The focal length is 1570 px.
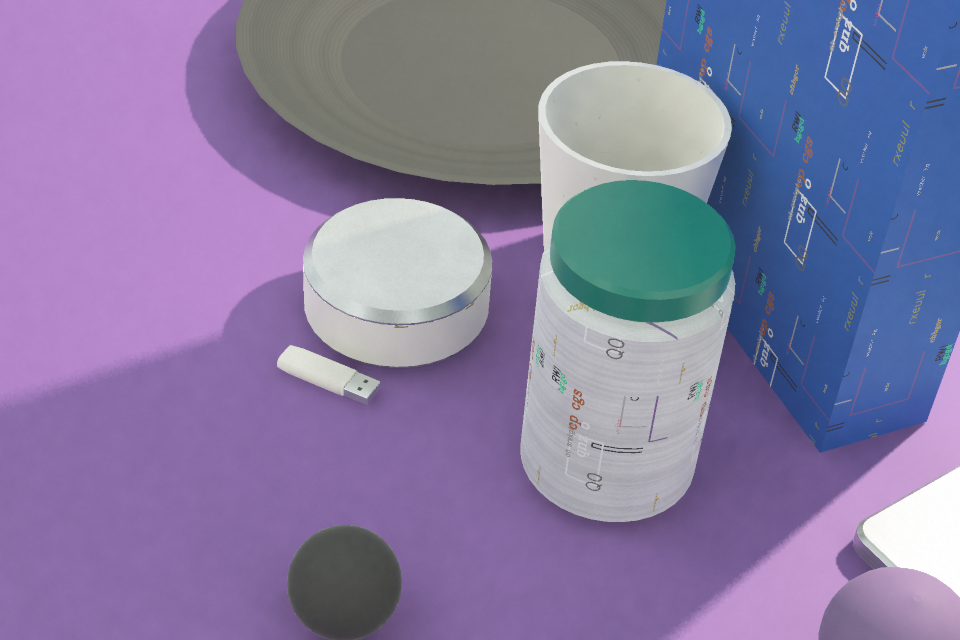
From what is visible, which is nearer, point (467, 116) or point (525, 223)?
point (525, 223)

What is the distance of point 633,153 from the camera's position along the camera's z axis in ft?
2.367

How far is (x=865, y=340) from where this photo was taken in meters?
0.634

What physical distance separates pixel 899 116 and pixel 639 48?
13.12 inches

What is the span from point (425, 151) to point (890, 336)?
270 mm

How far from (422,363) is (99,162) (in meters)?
0.218

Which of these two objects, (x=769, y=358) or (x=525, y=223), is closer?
(x=769, y=358)

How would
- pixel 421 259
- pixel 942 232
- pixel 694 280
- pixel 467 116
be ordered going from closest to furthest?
pixel 694 280 → pixel 942 232 → pixel 421 259 → pixel 467 116

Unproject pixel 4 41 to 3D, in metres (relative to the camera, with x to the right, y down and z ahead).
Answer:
(-0.263, -0.154, 0.869)

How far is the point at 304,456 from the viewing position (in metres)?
0.659

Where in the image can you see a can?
(397, 283)

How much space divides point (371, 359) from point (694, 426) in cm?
15.5

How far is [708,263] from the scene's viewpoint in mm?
569

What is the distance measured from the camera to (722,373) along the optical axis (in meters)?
0.710

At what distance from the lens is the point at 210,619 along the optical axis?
59.7 centimetres

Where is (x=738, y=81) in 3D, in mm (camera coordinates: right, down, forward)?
(110, -102, 670)

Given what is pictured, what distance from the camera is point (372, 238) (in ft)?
2.331

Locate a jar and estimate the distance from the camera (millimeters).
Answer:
(625,348), 569 millimeters

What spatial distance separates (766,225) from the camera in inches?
26.59
